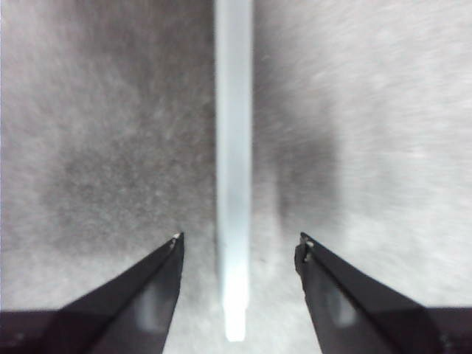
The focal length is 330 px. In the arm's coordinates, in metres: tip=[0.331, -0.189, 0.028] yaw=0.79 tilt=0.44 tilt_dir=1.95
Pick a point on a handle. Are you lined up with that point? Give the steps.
Handle: at (234, 185)
Spot straight below the gripper: (240, 244)
Gap right in the picture ≈ -0.003 m
Gap up in the picture ≈ 0.024 m
Picture right, in the arm's axes = (cos(yaw), sin(yaw)) = (cos(0.79), sin(0.79)) = (0.704, 0.710)
Picture up, in the arm's axes = (-sin(yaw), cos(yaw)) = (-0.710, 0.704)
Move = gap right × picture right + gap up × picture up = -0.003 × (0.704, 0.710) + 0.024 × (-0.710, 0.704) = (-0.019, 0.015) m
Target = tip + move = (0.331, -0.189) + (-0.019, 0.015) = (0.312, -0.174) m
Length of the move = √((-0.019)² + 0.015²) = 0.024 m
Lined up (within 0.02 m)? 0.024 ≥ 0.02, so no
